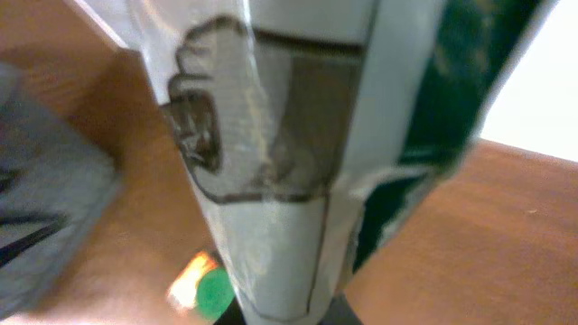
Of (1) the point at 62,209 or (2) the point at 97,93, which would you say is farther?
(2) the point at 97,93

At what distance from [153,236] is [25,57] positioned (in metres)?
0.590

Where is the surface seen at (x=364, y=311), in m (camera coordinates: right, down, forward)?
(0.113, 0.218, 0.422)

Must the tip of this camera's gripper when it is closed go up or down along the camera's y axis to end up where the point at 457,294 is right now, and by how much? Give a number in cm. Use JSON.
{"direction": "down", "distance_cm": 15.1}

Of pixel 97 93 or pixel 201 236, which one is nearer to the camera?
pixel 201 236

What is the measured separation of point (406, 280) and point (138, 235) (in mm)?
489

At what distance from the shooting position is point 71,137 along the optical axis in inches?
21.61

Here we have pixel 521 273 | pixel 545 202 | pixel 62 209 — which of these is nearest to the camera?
pixel 521 273

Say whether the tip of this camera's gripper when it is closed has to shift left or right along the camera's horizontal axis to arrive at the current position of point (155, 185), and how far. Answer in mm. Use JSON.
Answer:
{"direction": "left", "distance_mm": 275}

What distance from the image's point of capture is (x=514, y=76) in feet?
1.230

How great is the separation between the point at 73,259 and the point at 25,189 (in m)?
0.184

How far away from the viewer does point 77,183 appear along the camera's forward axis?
21.92 inches

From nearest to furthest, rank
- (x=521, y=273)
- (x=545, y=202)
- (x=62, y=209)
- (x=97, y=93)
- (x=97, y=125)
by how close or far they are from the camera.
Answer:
(x=521, y=273), (x=545, y=202), (x=62, y=209), (x=97, y=125), (x=97, y=93)

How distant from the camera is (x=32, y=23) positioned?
717mm

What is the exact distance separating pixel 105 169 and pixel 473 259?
2.296 feet

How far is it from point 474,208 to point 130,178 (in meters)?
0.665

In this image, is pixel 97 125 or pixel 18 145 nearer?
pixel 18 145

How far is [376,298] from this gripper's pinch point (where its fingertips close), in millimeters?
393

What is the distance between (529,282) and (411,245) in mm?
152

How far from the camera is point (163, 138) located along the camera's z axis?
0.676 metres

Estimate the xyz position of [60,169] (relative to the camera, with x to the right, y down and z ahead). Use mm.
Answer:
(-402, 14, 516)

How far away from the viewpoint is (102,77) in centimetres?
84.7

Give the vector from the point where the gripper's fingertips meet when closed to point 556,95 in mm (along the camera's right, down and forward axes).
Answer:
(345, -119, 276)

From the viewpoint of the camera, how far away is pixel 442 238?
442 mm

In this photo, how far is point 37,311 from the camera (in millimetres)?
546

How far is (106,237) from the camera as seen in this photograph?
58.5cm

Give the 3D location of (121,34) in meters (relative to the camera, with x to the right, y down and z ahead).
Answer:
(-0.467, -0.359, 0.823)
